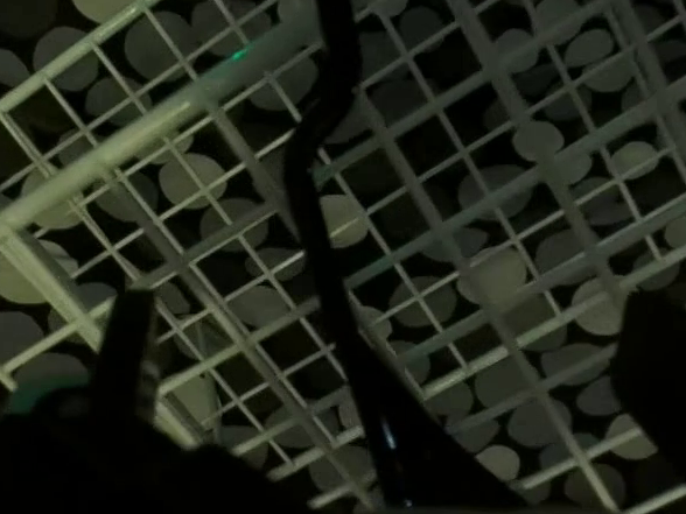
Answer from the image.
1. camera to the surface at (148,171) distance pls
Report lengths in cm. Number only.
54.5
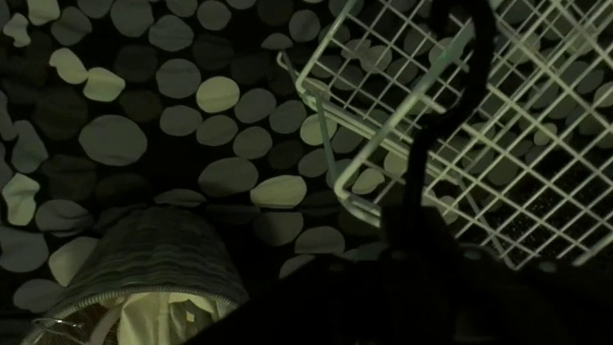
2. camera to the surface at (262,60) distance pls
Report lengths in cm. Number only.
58.7
